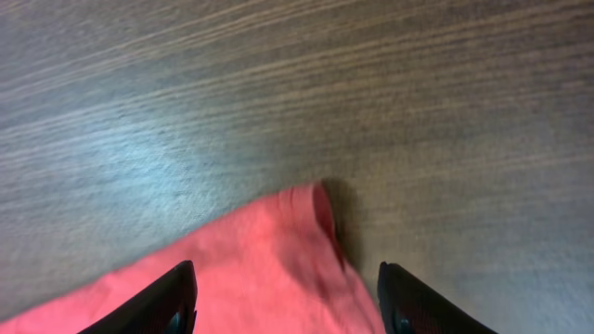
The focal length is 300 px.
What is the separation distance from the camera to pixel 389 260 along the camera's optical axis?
0.118 m

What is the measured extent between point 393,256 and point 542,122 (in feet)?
0.230

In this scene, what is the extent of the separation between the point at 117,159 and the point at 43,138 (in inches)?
1.84

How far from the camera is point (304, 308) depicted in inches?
4.99

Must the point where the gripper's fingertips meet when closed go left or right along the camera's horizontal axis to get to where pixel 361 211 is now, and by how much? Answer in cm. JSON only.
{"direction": "right", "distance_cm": 2.7}

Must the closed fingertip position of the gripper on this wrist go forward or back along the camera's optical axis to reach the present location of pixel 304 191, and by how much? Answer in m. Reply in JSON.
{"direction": "forward", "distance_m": 0.027}

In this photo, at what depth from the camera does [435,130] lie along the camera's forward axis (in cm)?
11.1

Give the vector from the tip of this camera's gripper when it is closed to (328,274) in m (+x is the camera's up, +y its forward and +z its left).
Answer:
(-0.009, 0.028, -0.014)

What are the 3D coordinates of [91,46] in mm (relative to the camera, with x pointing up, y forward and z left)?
(57, 143, 97)

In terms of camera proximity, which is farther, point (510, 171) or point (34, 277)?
point (34, 277)

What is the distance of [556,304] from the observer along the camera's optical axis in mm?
106

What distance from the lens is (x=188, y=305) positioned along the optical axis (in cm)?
8.7

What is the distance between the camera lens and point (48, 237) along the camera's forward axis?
0.158 metres

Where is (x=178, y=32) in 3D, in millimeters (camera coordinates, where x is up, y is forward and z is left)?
(58, 131, 51)

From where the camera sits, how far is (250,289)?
0.132 metres

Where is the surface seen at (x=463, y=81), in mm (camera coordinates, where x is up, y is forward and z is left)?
(30, 107, -61)

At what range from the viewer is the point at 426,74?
0.110 meters

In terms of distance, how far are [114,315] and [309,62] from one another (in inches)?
4.01

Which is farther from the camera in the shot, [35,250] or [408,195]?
[35,250]

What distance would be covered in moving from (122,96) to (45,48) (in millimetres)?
51

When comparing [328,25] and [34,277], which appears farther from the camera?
[34,277]

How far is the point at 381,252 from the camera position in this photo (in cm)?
11.8

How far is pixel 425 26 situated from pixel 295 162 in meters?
0.070

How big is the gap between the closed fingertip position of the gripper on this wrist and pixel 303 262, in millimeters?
30

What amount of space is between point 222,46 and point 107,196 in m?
0.092
